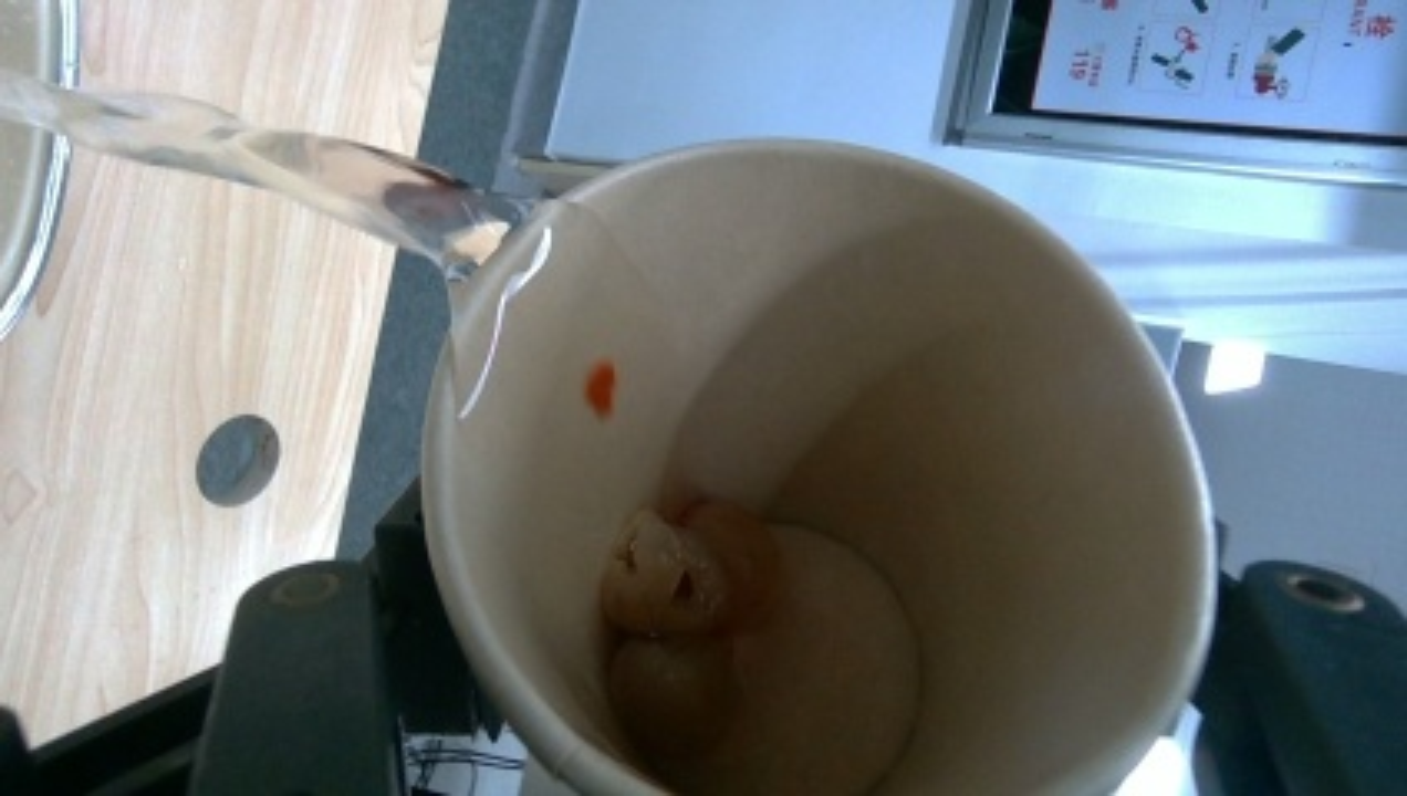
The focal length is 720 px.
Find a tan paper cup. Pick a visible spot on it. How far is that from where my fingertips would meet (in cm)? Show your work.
Where the fingertips would meet: at (758, 439), depth ≈ 11.2 cm
Tan paper cup: at (890, 383), depth ≈ 11.7 cm
Ahead = object depth - fingertip depth = 11.7 - 11.2 = 0.5 cm
Right of the fingertips ≈ 2.2 cm
Down from the fingertips ≈ -0.9 cm
Straight-line distance = sqrt(ahead^2 + right^2 + down^2) = sqrt(0.5^2 + 2.2^2 + (-0.9)^2) = 2.4 cm
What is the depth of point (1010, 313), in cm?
9.1
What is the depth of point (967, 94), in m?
1.337
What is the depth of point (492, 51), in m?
1.461
